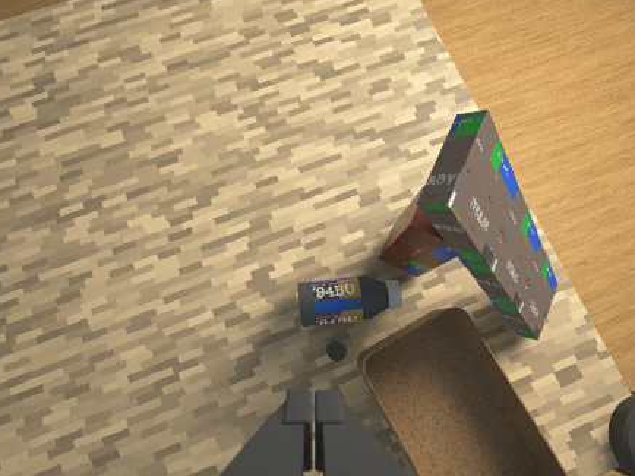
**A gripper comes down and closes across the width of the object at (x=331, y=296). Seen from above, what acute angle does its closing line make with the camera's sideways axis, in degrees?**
79

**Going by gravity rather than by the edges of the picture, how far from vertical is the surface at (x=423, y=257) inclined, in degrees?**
0

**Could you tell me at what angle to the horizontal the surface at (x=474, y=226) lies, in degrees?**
45

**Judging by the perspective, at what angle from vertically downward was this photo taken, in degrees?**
16

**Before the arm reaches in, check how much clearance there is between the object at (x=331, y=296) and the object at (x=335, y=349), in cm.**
1.9

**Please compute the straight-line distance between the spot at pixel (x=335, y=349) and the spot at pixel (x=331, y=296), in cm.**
5.9

